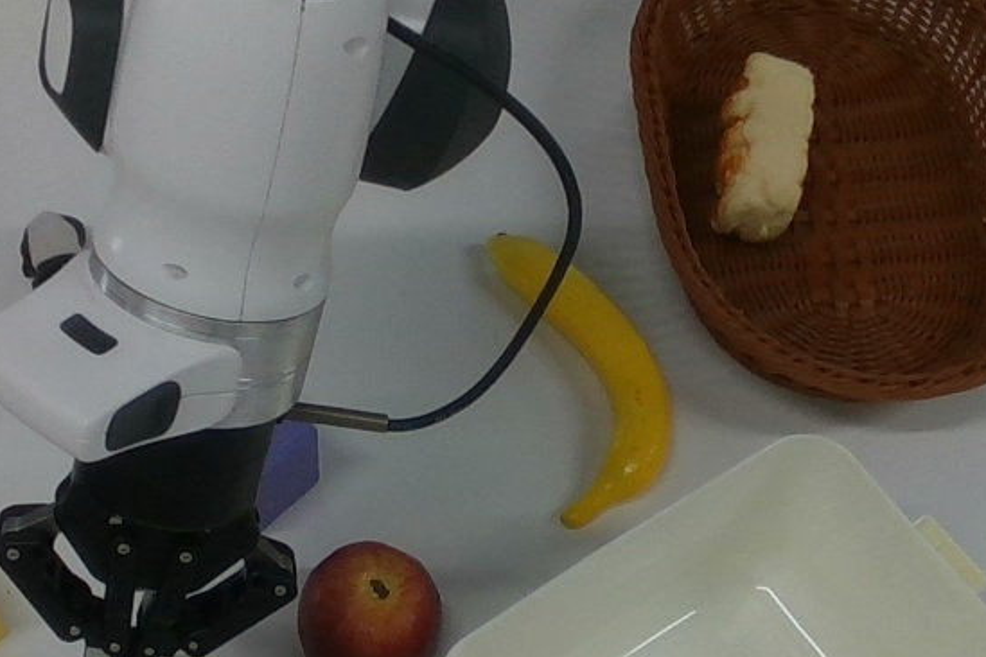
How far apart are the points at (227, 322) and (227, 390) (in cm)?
2.7
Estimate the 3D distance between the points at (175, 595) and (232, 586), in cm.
3.3
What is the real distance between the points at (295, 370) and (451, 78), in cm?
13.0
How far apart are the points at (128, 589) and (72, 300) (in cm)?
14.3
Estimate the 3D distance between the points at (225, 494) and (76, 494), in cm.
6.5
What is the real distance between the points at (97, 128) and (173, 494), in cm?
13.7
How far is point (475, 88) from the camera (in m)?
0.615
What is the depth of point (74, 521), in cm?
64.2
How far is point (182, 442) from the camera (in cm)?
59.1
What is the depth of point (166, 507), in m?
0.609
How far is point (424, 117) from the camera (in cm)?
61.9
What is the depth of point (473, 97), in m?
0.618
